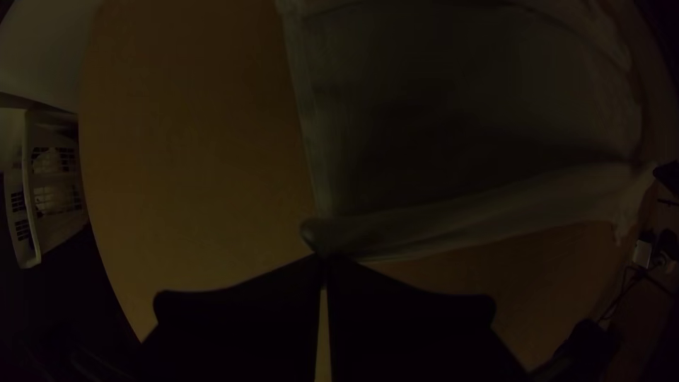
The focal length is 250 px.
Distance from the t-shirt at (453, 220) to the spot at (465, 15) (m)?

0.182 metres

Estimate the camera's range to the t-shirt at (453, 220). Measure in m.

0.157 metres

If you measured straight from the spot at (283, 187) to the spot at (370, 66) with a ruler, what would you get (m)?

0.111 metres

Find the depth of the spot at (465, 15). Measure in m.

0.145 metres

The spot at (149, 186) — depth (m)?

0.187 metres

